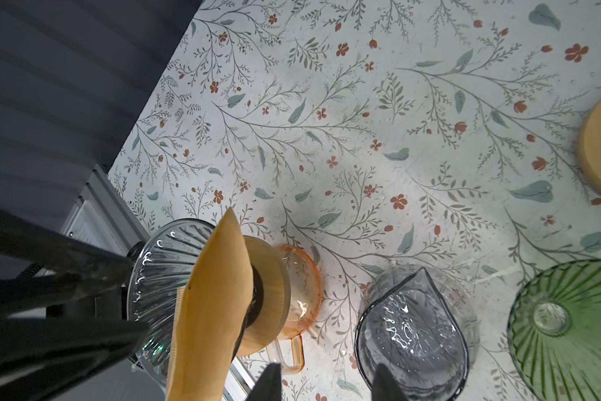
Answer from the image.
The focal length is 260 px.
After turning this image 90 degrees to the left, is the brown paper coffee filter at [208, 316] in the top or bottom half? Answer: Bottom.
If a depth cutoff kept only the closer of the brown paper coffee filter at [208, 316] and the orange pitcher at [302, 283], would the brown paper coffee filter at [208, 316] be kept? Answer: Yes.
Using a depth slice that isolates whichever of the brown paper coffee filter at [208, 316] and the orange pitcher at [302, 283] is nearer, would the slice exclude the orange pitcher at [302, 283]? Answer: Yes.
If someone meant to list the orange pitcher at [302, 283] and the brown paper coffee filter at [208, 316] from right to left but mistakenly went left to right, which would they name first, the orange pitcher at [302, 283] or the brown paper coffee filter at [208, 316]? Answer: The brown paper coffee filter.
